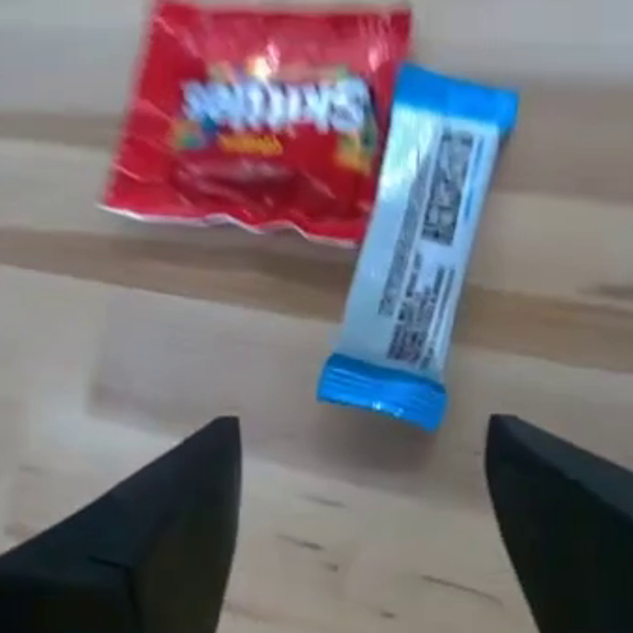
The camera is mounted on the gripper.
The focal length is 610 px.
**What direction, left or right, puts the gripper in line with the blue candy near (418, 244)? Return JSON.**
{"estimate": "right"}

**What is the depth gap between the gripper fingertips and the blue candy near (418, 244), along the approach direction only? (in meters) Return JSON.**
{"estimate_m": 0.060}

